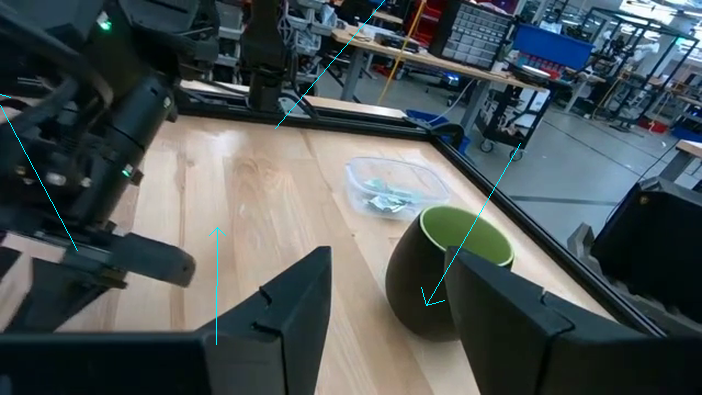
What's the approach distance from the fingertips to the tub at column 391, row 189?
I'd say 0.401m.

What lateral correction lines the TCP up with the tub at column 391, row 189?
Maybe 0.046m to the right.

